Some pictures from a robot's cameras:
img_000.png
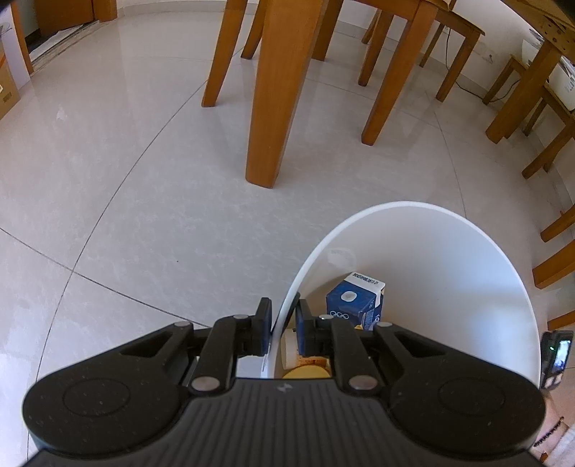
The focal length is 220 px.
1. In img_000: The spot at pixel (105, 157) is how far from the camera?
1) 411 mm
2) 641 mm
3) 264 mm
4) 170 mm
1
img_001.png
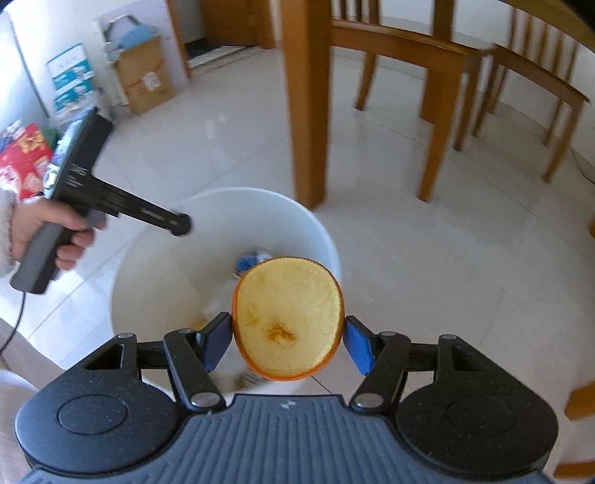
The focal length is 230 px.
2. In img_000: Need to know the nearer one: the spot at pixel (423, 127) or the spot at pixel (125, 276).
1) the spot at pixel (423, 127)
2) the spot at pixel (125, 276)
2
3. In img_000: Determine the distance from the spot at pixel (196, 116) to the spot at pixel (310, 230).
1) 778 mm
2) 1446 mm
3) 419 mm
3
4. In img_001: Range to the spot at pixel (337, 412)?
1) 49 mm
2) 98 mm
1
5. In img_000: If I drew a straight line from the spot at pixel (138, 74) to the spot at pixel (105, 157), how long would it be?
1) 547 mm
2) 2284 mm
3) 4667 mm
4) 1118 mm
1
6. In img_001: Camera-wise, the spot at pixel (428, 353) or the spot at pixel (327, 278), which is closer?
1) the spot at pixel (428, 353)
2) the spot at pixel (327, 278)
1
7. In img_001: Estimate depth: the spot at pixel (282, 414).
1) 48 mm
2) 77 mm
1
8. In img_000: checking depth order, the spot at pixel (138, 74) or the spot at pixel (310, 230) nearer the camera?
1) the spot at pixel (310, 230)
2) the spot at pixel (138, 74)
1
